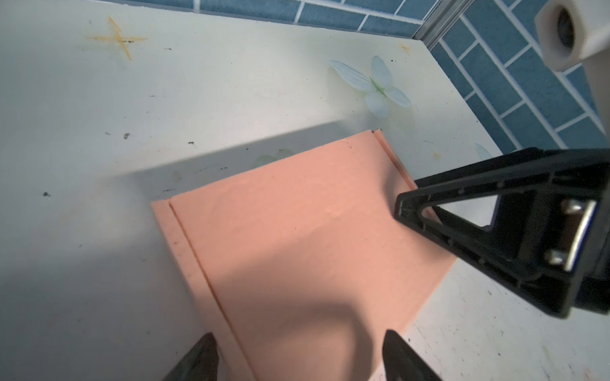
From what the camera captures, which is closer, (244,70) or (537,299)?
(537,299)

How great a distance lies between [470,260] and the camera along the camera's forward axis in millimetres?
119

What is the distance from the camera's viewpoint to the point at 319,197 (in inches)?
4.91

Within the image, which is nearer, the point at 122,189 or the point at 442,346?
the point at 122,189

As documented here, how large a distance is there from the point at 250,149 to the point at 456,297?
0.210 meters

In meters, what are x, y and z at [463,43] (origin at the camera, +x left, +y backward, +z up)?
(-0.292, -0.451, 0.251)

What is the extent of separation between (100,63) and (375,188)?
193 mm

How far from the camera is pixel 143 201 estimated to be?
12.4cm

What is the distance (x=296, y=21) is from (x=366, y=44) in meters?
0.099

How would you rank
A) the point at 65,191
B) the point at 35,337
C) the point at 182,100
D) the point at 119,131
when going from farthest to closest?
the point at 182,100 → the point at 119,131 → the point at 65,191 → the point at 35,337

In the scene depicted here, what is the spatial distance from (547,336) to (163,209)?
36.5cm

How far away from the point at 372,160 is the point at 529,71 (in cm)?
42.1

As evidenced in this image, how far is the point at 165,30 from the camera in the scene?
0.185 meters

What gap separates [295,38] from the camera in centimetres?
26.0

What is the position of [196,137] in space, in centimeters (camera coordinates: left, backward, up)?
(7.4, -15.5, 3.3)

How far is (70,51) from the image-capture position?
0.145 metres

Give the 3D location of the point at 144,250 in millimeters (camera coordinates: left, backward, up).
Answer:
(84, -113, -29)

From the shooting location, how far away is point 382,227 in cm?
13.4

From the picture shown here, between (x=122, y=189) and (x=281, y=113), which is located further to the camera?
(x=281, y=113)

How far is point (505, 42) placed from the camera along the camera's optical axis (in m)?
0.408

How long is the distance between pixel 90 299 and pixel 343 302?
0.376ft

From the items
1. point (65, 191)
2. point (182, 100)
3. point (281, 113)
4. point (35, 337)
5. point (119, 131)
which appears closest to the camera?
point (35, 337)

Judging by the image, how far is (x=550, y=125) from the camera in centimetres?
38.4
